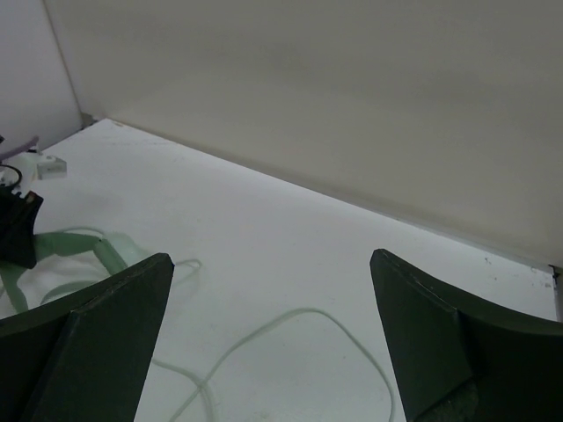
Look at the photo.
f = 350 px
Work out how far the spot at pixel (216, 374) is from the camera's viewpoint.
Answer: 45.9 cm, roughly.
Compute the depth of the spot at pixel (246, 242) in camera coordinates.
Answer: I'd estimate 63.7 cm.
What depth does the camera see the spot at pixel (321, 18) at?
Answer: Depth: 56.7 cm.
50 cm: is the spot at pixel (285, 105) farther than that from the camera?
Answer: Yes.
